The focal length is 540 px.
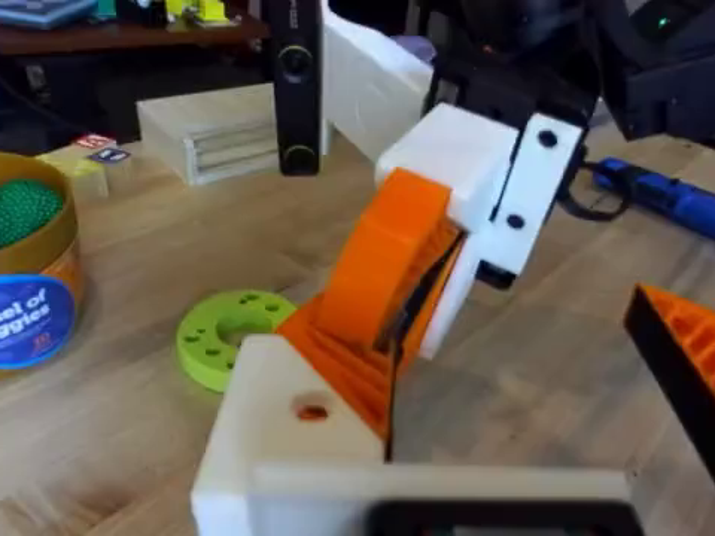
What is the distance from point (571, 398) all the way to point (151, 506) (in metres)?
0.287

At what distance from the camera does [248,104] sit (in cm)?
64.8

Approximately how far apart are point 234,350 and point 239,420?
286 mm

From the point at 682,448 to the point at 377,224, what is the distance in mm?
338

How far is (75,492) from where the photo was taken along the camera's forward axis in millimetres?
303

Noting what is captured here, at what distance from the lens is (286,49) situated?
0.924 feet

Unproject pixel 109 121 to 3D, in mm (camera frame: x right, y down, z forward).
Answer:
(-688, -408, 1545)

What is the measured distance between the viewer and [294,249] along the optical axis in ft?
1.683

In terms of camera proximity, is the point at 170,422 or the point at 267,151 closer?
the point at 170,422

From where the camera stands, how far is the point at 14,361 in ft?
1.146

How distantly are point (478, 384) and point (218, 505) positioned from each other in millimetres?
328

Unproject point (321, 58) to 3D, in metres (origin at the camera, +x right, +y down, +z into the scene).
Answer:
(-0.019, -0.108, 0.282)

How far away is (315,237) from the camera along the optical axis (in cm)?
53.3

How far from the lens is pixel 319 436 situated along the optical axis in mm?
97

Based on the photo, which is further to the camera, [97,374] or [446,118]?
[97,374]

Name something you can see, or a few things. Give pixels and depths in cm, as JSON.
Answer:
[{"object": "lime-green round disc", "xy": [230, 335], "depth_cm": 40.3}]

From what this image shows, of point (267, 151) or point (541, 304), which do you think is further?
point (267, 151)

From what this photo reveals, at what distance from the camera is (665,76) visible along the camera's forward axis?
0.232 meters
